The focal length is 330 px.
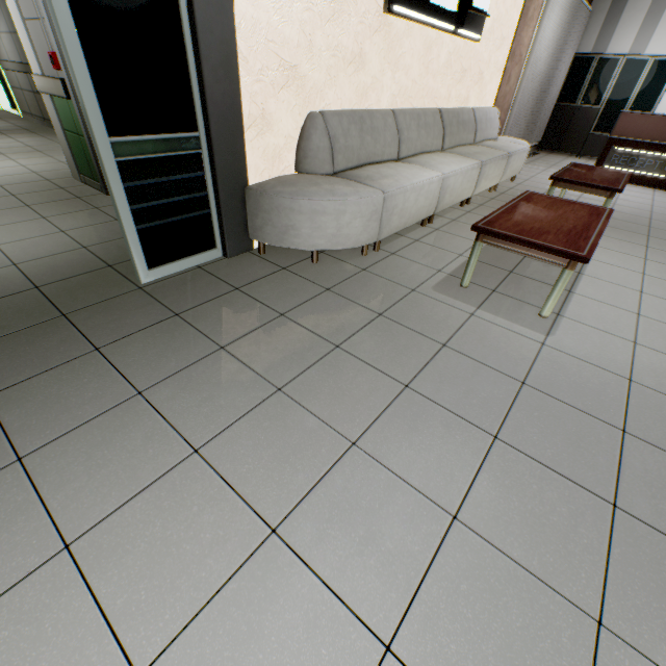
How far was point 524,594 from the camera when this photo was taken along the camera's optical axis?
1.13 metres

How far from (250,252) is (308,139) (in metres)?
1.12

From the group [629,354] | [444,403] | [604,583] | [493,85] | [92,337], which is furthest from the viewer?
[493,85]

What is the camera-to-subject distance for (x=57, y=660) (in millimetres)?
938

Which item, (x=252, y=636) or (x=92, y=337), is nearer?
(x=252, y=636)

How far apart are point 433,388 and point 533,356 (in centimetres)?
81

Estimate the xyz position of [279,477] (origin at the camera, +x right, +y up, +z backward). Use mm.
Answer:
(-226, -608, -1405)

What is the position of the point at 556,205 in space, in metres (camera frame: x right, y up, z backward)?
(2.10, 1.20, -3.14)

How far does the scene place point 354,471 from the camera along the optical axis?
1446 mm

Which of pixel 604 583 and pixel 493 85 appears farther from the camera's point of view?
pixel 493 85

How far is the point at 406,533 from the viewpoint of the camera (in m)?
1.26

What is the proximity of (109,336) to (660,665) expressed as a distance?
9.07 ft

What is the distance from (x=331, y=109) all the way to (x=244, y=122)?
41.6 inches

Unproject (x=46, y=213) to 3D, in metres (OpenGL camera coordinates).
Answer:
(-3.04, 1.26, -3.53)

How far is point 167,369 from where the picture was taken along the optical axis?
1854 millimetres

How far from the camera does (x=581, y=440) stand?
1.66 m

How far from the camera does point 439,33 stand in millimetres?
4004

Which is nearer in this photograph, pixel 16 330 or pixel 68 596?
pixel 68 596

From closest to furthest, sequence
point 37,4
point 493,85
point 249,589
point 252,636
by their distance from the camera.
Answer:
point 252,636 → point 249,589 → point 37,4 → point 493,85

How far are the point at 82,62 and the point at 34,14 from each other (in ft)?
9.32

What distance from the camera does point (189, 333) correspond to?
2117 mm

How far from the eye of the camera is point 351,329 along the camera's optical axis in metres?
2.27

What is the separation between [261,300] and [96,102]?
4.80 feet
